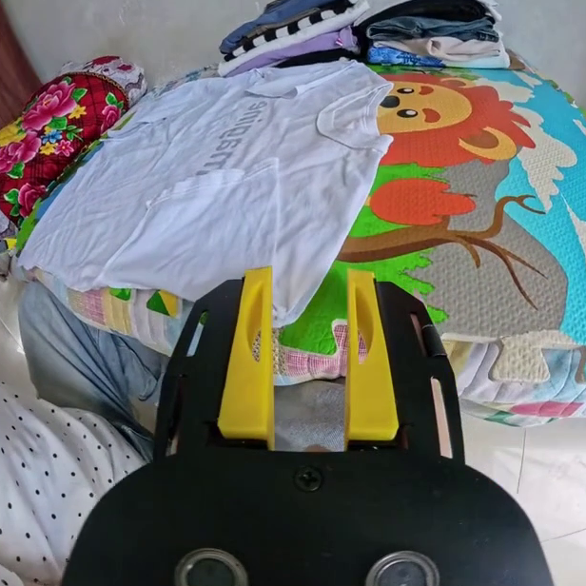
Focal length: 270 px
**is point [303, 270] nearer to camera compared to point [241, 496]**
no

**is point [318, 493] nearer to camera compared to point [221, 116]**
yes

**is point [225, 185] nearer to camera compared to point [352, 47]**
yes

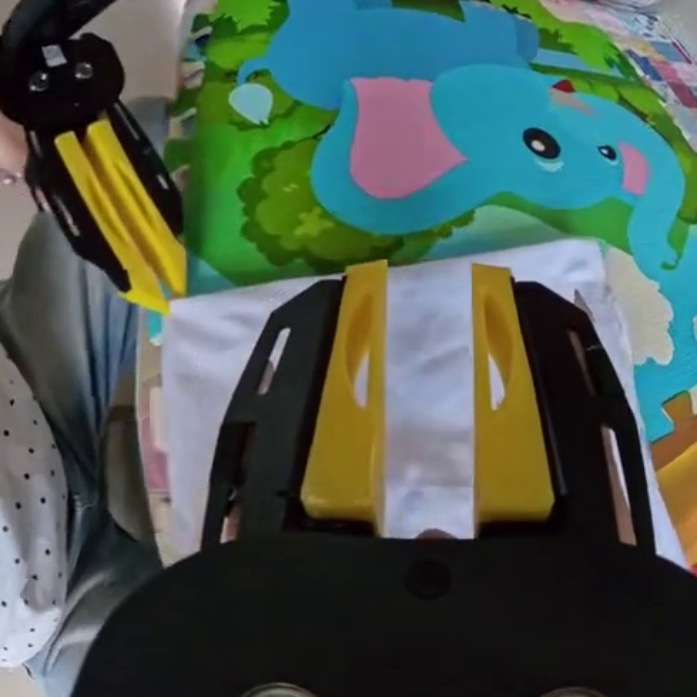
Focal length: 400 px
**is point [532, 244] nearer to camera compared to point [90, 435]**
yes

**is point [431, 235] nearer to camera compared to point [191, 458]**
no

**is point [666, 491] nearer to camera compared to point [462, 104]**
yes

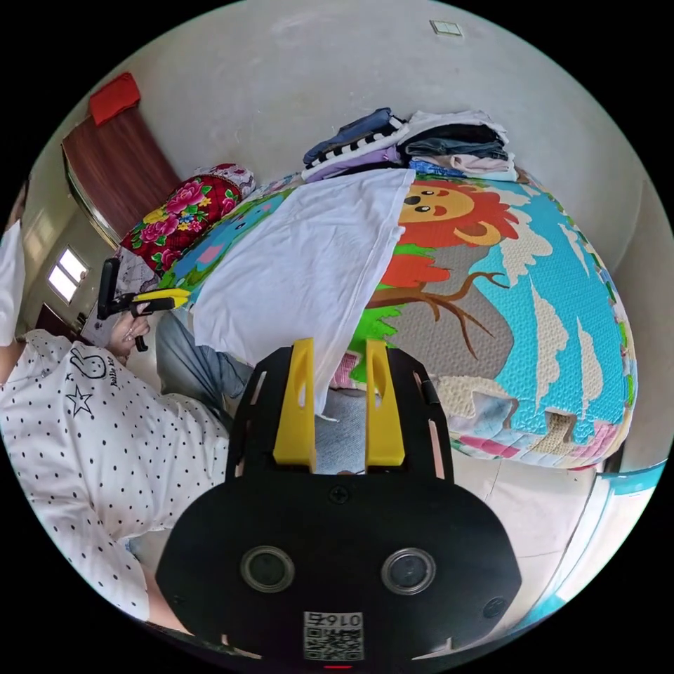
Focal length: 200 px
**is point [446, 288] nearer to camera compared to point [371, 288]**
yes

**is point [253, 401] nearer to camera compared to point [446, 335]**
yes

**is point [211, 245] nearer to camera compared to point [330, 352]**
no

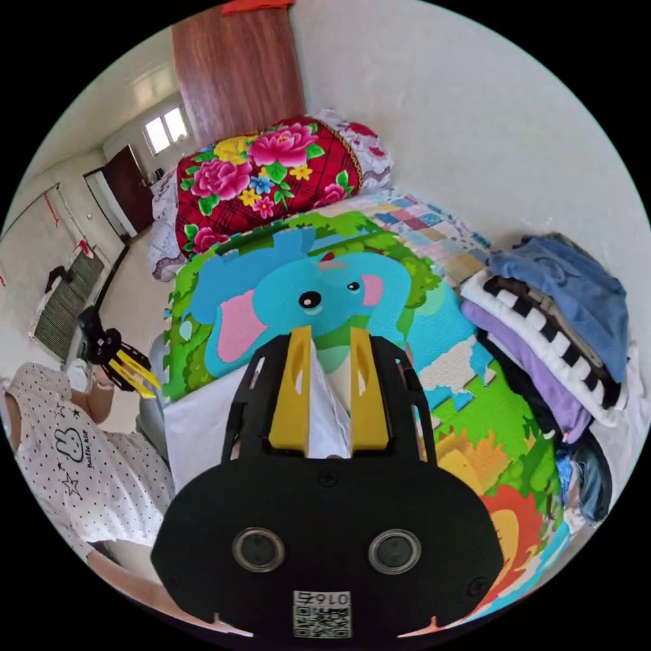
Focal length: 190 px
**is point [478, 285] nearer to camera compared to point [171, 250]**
yes

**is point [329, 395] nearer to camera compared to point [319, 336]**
yes

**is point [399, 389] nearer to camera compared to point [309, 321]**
yes

